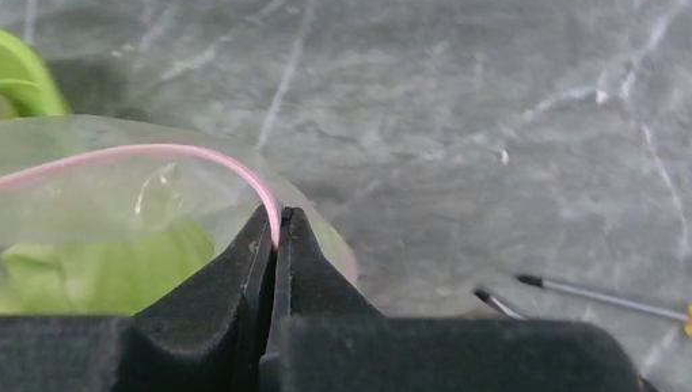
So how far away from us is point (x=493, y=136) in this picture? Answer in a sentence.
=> Along the camera's viewing axis, point (x=493, y=136) is 392 millimeters out.
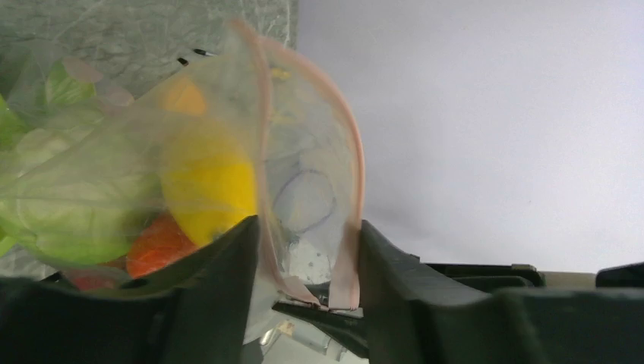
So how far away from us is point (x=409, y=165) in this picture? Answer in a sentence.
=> Along the camera's viewing axis, point (x=409, y=165) is 628 millimeters out.
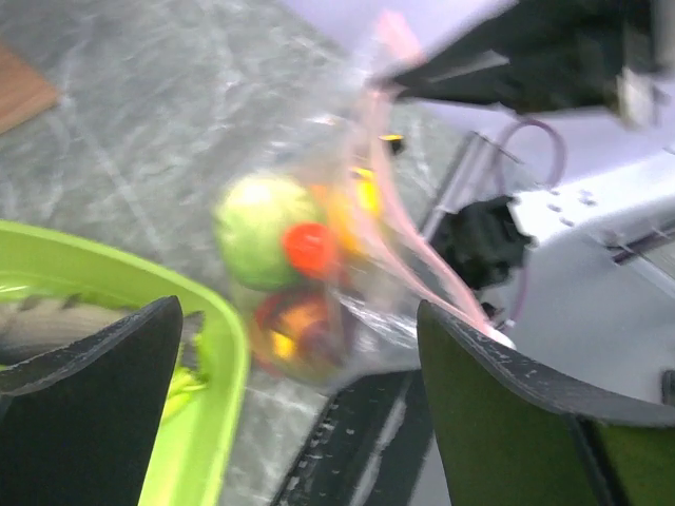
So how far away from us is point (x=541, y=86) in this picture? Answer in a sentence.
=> Along the camera's viewing axis, point (x=541, y=86) is 211 millimeters out.
